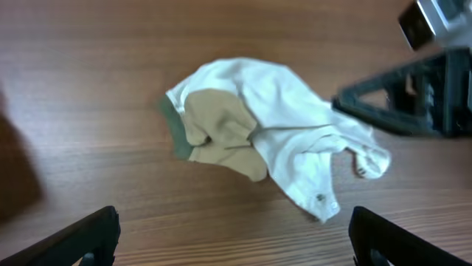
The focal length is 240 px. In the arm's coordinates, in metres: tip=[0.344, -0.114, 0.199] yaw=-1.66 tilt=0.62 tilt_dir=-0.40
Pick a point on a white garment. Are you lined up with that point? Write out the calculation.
White garment: at (305, 132)
Where the gripper would land if lowered straight down: (198, 181)
Gap right in the image: about 0.152 m
Gap up in the image: about 0.069 m
Image right, in the arm's axes = (cos(yaw), sin(yaw)) = (cos(-1.66), sin(-1.66)) = (-0.089, -0.996)
Image up, in the arm's axes = (-sin(yaw), cos(yaw)) = (0.996, -0.089)
Move = gap right * image right + gap up * image up = 0.152 * (-0.089, -0.996) + 0.069 * (0.996, -0.089) = (0.055, -0.158) m
Target = tip + move = (0.344, -0.114) + (0.055, -0.158) = (0.399, -0.272) m
Distance to move = sqrt(0.055^2 + (-0.158)^2) = 0.167 m
Lined up (within 0.02 m)? 0.167 >= 0.02, so no
